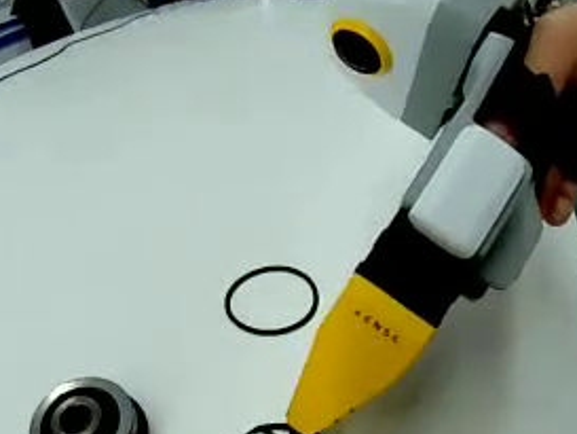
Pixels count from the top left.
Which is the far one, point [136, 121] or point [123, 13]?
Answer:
point [123, 13]
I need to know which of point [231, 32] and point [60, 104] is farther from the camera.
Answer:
point [231, 32]
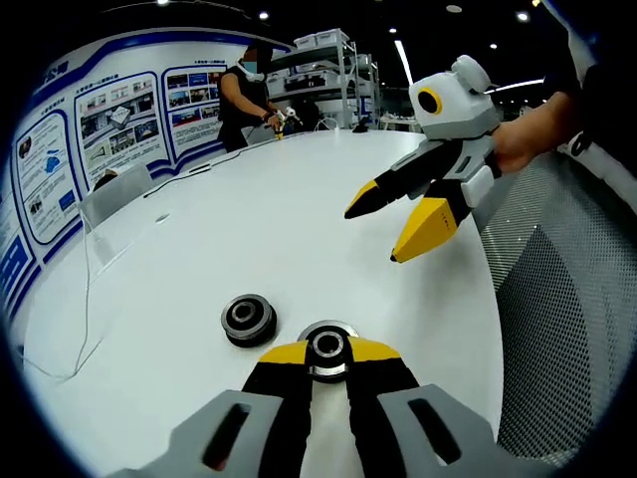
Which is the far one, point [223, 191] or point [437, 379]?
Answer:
point [223, 191]
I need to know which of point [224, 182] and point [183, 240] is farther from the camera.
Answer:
point [224, 182]
